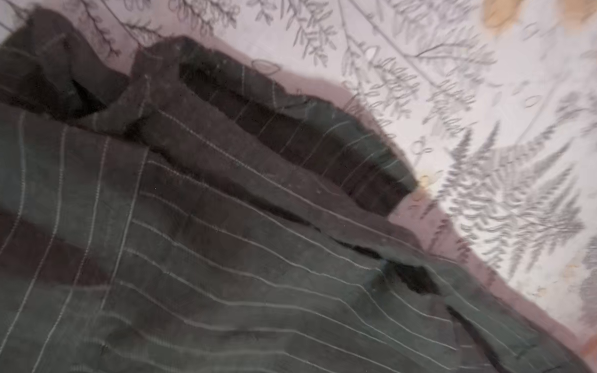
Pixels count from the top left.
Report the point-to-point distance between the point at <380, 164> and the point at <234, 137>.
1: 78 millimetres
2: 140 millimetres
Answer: 1
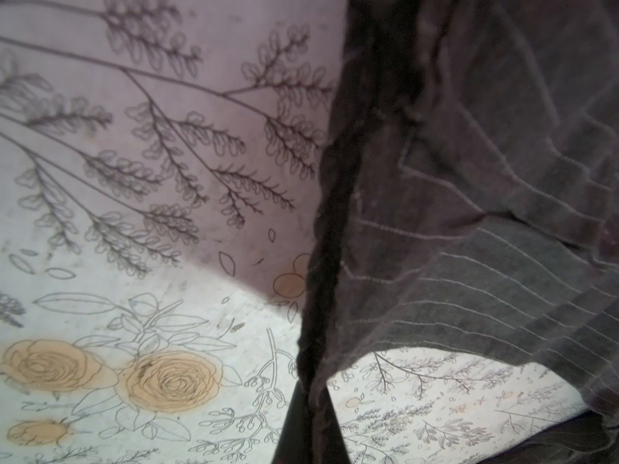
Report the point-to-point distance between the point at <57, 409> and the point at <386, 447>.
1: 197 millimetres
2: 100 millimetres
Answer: 1
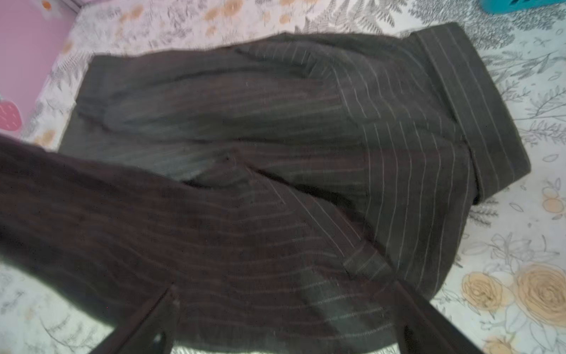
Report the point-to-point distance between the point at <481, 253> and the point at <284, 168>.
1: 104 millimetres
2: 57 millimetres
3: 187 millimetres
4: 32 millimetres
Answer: 3
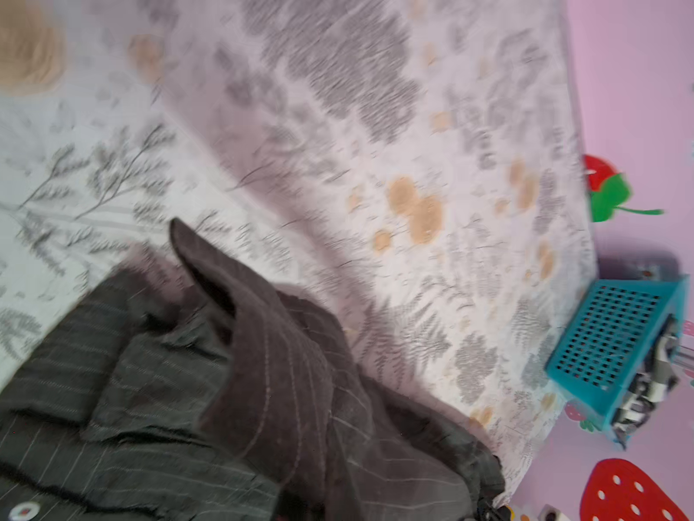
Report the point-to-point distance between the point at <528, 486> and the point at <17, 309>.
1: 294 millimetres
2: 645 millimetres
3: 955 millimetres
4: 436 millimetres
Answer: 3
